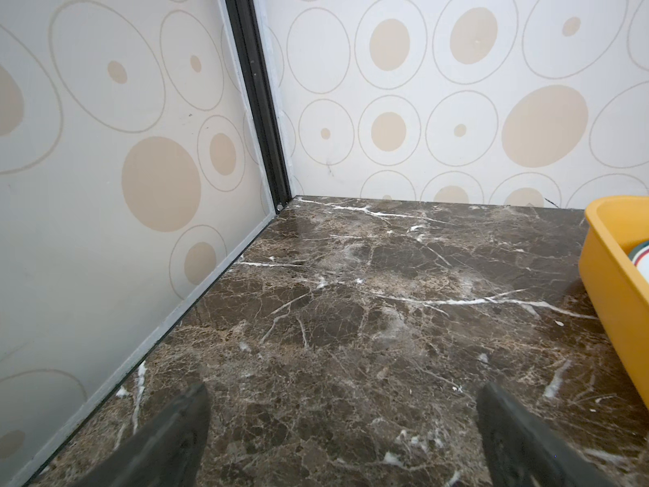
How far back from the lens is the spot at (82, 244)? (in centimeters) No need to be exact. 27 cm or so.
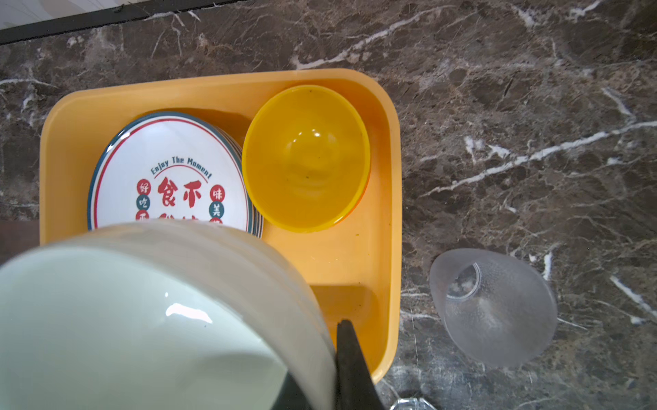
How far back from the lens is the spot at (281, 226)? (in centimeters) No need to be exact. 19 cm or so.
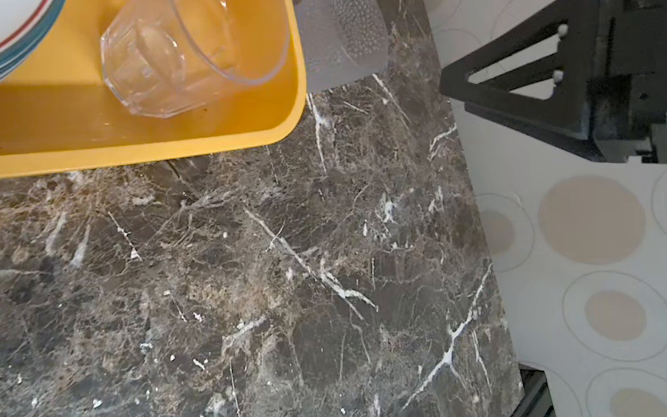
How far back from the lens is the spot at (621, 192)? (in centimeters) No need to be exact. 65 cm or so.
